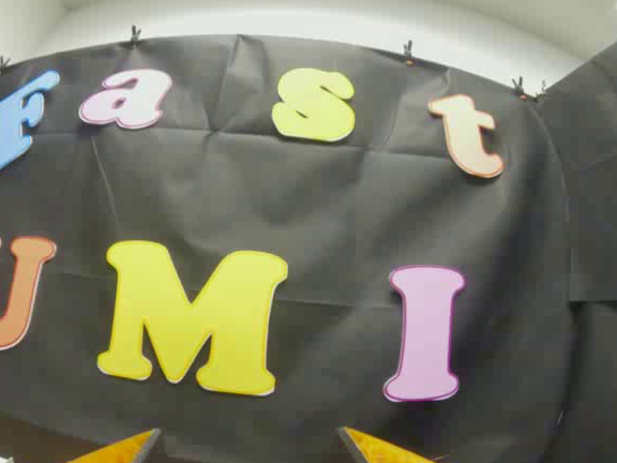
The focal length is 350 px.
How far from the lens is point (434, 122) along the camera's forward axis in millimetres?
667

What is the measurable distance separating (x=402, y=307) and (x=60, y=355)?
2.155 feet

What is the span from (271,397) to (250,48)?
761 mm

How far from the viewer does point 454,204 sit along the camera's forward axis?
649mm

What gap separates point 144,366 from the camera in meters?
0.52

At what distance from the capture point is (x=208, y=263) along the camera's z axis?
56.9cm

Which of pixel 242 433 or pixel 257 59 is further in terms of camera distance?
pixel 257 59

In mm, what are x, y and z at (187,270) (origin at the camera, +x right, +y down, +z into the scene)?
(-200, 70, 564)

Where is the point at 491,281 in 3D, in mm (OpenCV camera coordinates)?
(367, 89, 635)

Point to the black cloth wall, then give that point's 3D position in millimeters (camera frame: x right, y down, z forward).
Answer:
(316, 208), at (15, -47, 614)

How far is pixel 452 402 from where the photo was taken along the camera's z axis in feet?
1.98

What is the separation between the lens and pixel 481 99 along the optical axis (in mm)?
681

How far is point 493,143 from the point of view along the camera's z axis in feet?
2.21

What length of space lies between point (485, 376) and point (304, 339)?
401 mm

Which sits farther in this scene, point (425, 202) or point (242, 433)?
point (425, 202)

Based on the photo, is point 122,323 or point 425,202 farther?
point 425,202

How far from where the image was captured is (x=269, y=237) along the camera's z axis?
594mm

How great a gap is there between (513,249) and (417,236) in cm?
22.2
